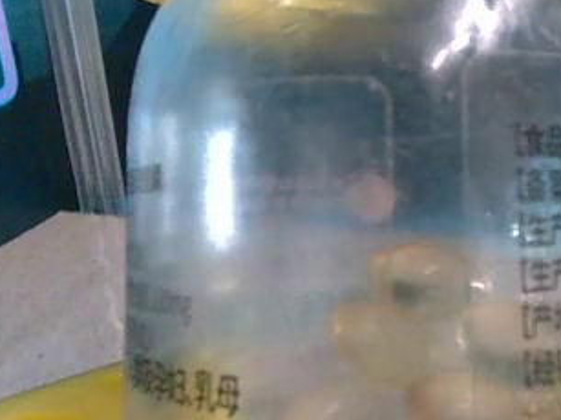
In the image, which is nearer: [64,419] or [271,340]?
[271,340]

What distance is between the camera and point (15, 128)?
0.789m

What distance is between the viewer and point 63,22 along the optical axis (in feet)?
2.626

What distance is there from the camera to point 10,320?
2.114 ft

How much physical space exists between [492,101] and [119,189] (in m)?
0.867

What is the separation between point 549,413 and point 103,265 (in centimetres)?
69.8

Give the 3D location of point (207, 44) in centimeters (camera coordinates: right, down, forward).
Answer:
(-0.5, -1.2, 5.1)

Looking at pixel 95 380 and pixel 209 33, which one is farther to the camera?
pixel 95 380

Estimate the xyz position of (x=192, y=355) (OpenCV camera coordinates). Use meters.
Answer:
(-0.006, 0.009, 0.050)

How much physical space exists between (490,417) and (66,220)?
0.829m

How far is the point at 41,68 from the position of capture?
808 millimetres

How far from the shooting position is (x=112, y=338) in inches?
23.44

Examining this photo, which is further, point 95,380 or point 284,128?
point 95,380

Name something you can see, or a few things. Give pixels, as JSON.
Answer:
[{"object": "clear pill bottle", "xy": [397, 238]}]

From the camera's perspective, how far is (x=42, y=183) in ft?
2.729

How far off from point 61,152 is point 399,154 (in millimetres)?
847

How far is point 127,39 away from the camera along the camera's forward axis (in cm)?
80.8

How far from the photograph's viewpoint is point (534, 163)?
4.5 centimetres
